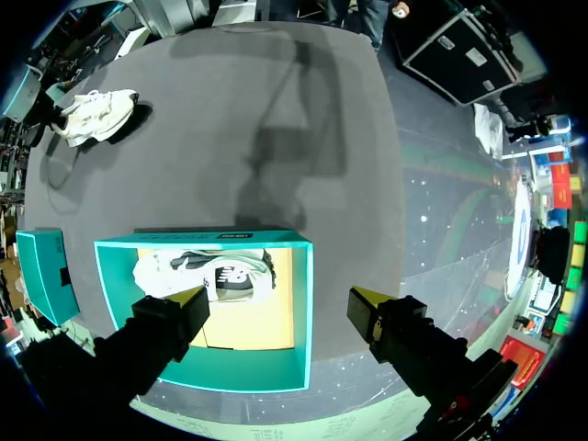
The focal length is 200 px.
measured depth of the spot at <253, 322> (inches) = 15.0
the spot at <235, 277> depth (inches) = 12.9
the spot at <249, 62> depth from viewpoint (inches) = 14.0
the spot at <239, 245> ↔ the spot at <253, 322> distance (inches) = 9.4
